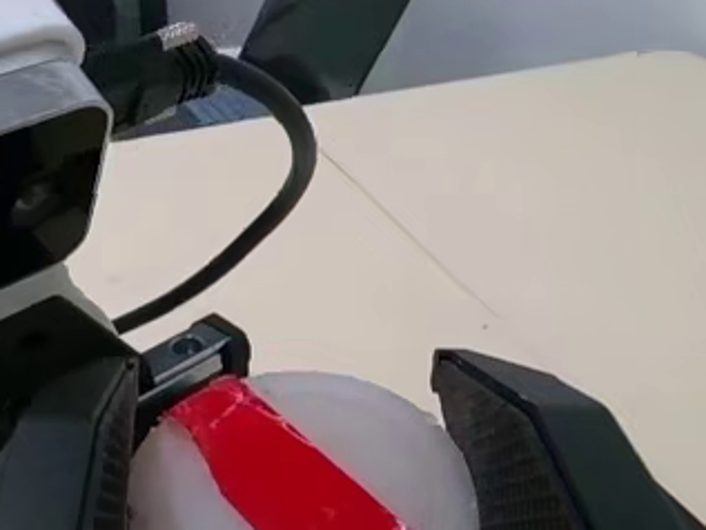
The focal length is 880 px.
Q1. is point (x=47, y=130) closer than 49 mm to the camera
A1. No

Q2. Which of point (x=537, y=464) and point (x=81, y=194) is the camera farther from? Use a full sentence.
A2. In terms of distance to the camera, between point (x=537, y=464) and point (x=81, y=194) the larger belongs to point (x=81, y=194).

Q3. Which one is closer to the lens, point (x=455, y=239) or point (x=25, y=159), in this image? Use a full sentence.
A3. Comparing point (x=455, y=239) and point (x=25, y=159), the smaller distance from the camera belongs to point (x=25, y=159).

